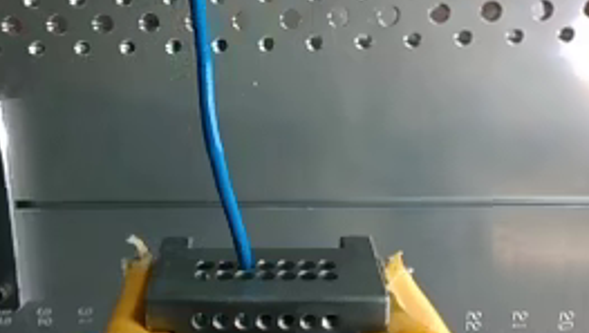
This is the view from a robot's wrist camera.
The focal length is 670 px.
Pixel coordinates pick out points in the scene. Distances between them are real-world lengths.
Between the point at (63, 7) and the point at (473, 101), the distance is 0.177 m.
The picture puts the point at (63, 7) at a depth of 0.284 m.
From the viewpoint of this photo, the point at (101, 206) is 0.303 m away.
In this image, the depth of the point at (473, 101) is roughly 0.288 m.
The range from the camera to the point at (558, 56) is 0.283 m.
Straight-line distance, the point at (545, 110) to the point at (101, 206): 0.196 m.
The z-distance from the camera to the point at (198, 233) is 0.304 m.
